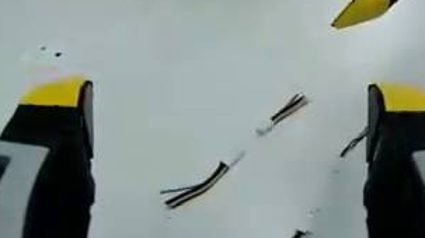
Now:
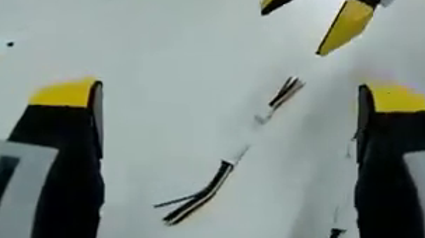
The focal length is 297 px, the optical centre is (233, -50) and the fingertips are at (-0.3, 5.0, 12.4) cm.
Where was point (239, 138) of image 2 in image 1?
[238, 144]
